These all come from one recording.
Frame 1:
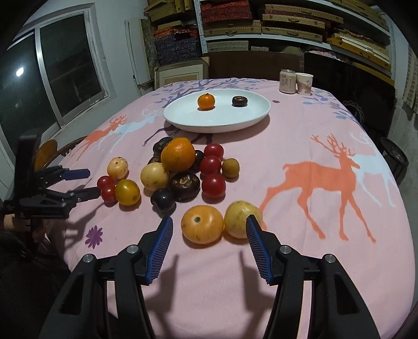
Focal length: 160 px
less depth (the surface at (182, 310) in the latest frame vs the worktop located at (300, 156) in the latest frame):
the surface at (182, 310) in the latest frame
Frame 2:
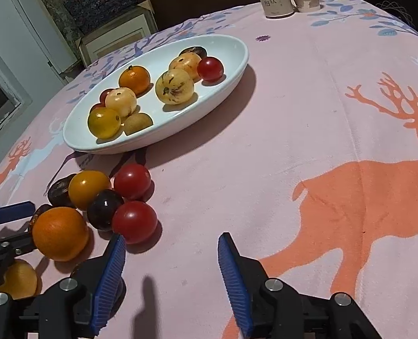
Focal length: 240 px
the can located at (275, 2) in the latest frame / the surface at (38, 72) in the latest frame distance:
151.4 centimeters
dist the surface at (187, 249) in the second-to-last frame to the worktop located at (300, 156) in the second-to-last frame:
22.4 centimeters
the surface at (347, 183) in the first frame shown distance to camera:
18.2 centimeters
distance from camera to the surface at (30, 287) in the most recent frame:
14.1 centimeters
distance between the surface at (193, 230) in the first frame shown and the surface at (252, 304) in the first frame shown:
9.2 centimeters
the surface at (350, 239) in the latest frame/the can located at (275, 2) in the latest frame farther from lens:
the can located at (275, 2) in the latest frame
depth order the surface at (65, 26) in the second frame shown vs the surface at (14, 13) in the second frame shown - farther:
the surface at (65, 26) in the second frame shown
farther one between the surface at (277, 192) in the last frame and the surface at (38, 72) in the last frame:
the surface at (38, 72) in the last frame
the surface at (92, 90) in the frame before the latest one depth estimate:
104.3 centimeters
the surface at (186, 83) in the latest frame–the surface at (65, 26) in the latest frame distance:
177.3 centimeters
